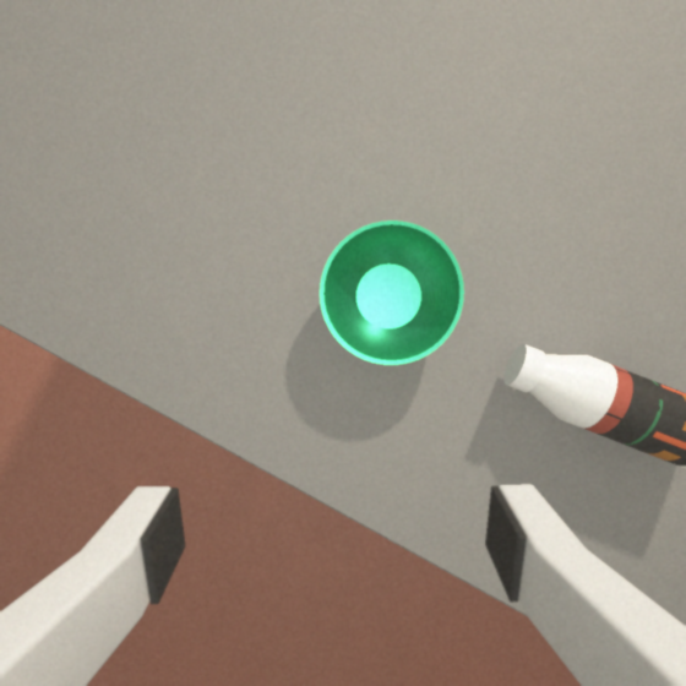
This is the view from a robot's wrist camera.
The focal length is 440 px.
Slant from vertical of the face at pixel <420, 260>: 47 degrees
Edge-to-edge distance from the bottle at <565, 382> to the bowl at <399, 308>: 49 millimetres
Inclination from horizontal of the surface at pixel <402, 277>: 0 degrees
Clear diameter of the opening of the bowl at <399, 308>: 90 millimetres
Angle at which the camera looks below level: 87 degrees
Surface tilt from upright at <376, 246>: 44 degrees
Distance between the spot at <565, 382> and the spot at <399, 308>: 119 millimetres
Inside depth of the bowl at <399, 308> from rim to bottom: 31 millimetres
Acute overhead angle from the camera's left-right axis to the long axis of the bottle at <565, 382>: 21 degrees
